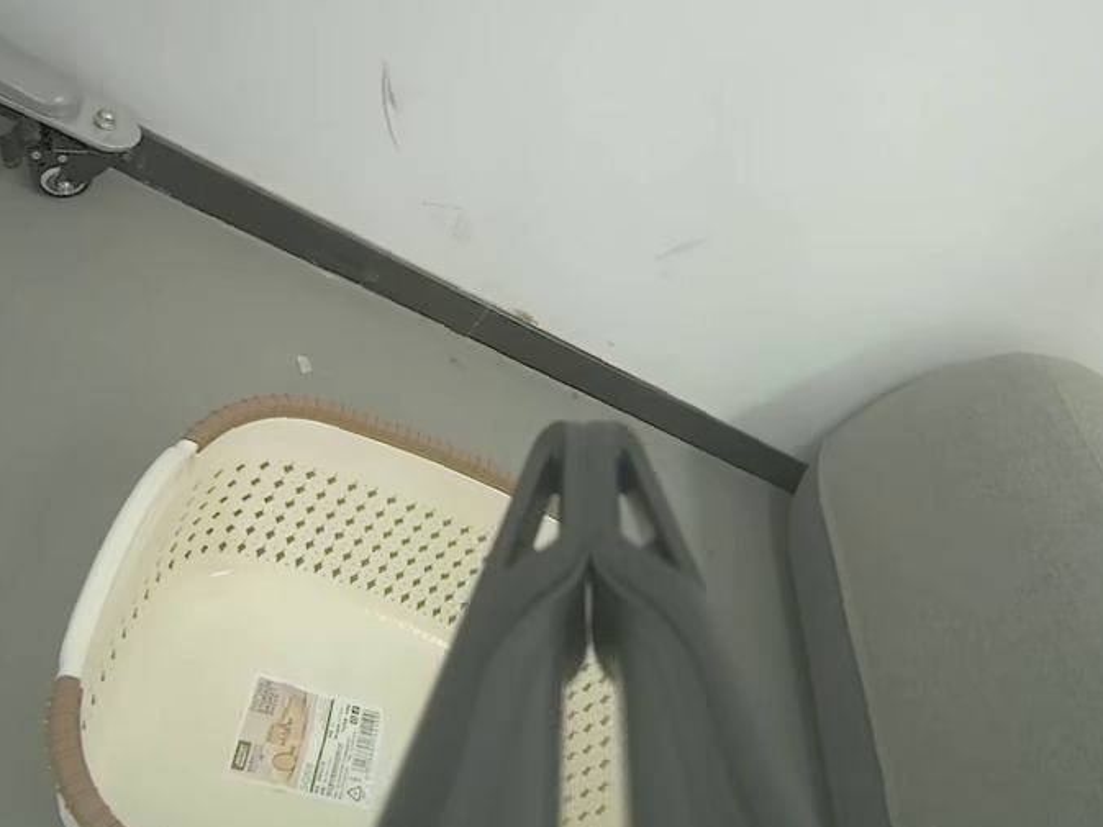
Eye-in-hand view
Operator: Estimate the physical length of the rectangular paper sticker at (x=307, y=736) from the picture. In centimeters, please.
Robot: 7.7 cm
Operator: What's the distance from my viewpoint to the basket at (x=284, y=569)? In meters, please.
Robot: 0.480 m
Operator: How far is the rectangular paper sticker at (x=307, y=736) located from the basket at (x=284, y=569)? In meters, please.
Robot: 0.094 m
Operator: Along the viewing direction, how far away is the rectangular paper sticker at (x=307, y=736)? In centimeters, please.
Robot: 45.0 cm
